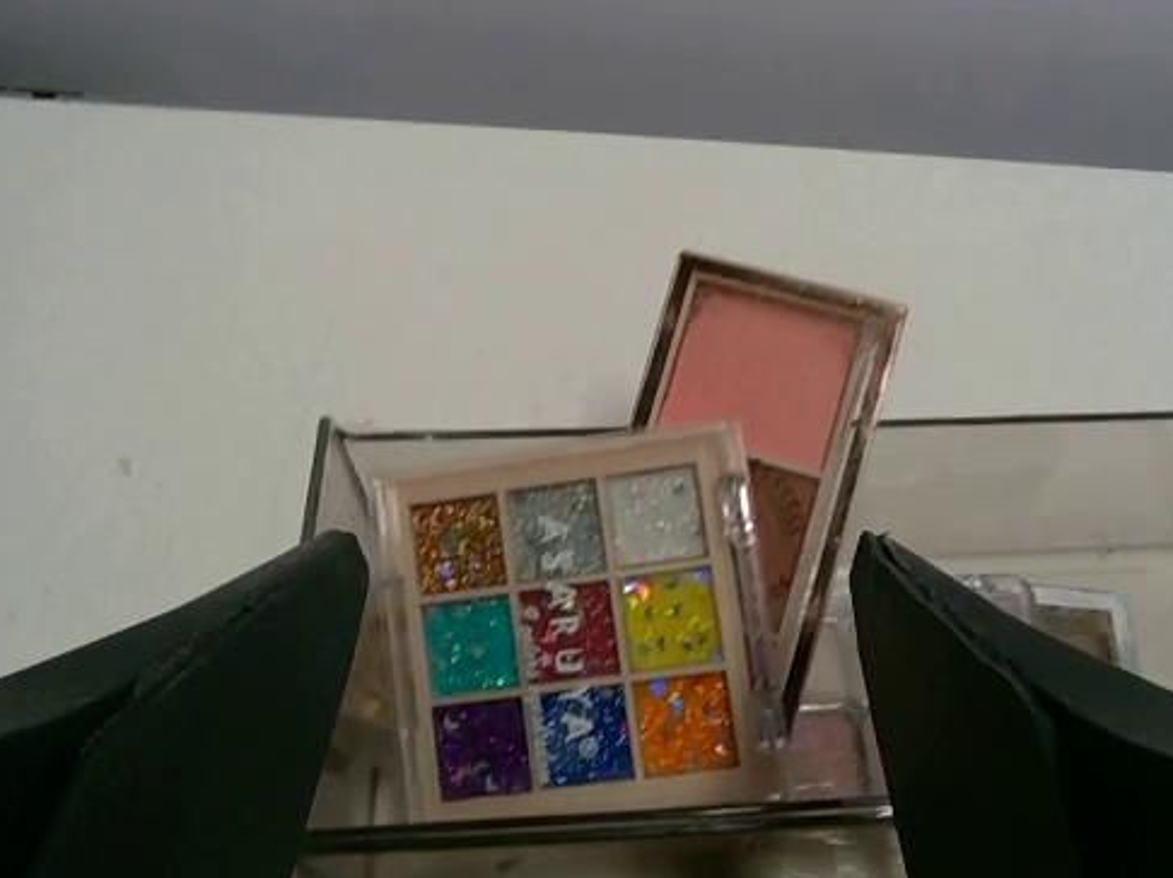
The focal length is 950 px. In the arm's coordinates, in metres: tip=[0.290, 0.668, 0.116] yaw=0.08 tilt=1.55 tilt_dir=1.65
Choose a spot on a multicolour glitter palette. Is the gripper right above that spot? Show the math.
Multicolour glitter palette: pixel (578, 589)
Going straight down, the gripper lands at: (598, 641)
Error right in the picture ≈ -0.004 m
Error up in the picture ≈ 0.008 m
Picture right, in the arm's axes = (cos(yaw), sin(yaw)) = (cos(0.08), sin(0.08)) = (0.997, 0.080)
Picture up, in the arm's axes = (-sin(yaw), cos(yaw)) = (-0.080, 0.997)
Move = error right · picture right + error up · picture up = -0.004 · (0.997, 0.080) + 0.008 · (-0.080, 0.997) = (-0.005, 0.008) m
Goal = tip + move = (0.290, 0.668) + (-0.005, 0.008) = (0.285, 0.676) m
Length of the move = √((-0.005)² + 0.008²) = 0.009 m
Lined up (within 0.02 m)? 0.009 < 0.02, so yes
